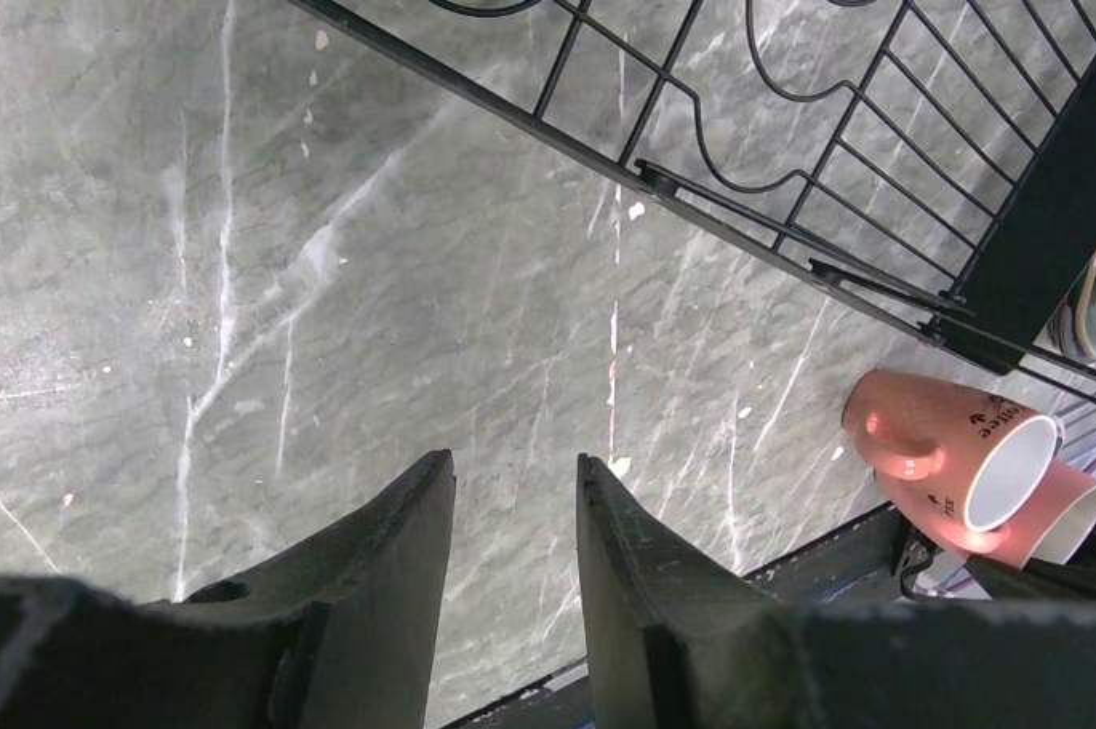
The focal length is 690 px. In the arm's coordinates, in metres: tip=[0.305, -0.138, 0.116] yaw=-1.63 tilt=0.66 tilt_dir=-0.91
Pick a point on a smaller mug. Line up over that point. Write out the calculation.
Smaller mug: at (1074, 491)
Going straight down, the gripper lands at: (364, 313)
Gap right in the picture ≈ 0.335 m
Gap up in the picture ≈ -0.125 m
Picture right, in the arm's axes = (cos(yaw), sin(yaw)) = (cos(-1.63), sin(-1.63)) = (-0.059, -0.998)
Picture up, in the arm's axes = (-sin(yaw), cos(yaw)) = (0.998, -0.059)
Move = gap right * picture right + gap up * picture up = 0.335 * (-0.059, -0.998) + (-0.125) * (0.998, -0.059) = (-0.145, -0.327) m
Target = tip + move = (0.305, -0.138) + (-0.145, -0.327) = (0.160, -0.465) m
Distance to move = sqrt((-0.145)^2 + (-0.327)^2) = 0.358 m
Already lined up (within 0.02 m)? 0.358 >= 0.02, so no
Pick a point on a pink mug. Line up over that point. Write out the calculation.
Pink mug: at (946, 438)
Going straight down, the gripper lands at: (364, 313)
Gap right in the picture ≈ 0.259 m
Gap up in the picture ≈ -0.089 m
Picture right, in the arm's axes = (cos(yaw), sin(yaw)) = (cos(-1.63), sin(-1.63)) = (-0.059, -0.998)
Picture up, in the arm's axes = (-sin(yaw), cos(yaw)) = (0.998, -0.059)
Move = gap right * picture right + gap up * picture up = 0.259 * (-0.059, -0.998) + (-0.089) * (0.998, -0.059) = (-0.104, -0.253) m
Target = tip + move = (0.305, -0.138) + (-0.104, -0.253) = (0.201, -0.391) m
Distance to move = sqrt((-0.104)^2 + (-0.253)^2) = 0.274 m
Already lined up (within 0.02 m)? 0.274 >= 0.02, so no
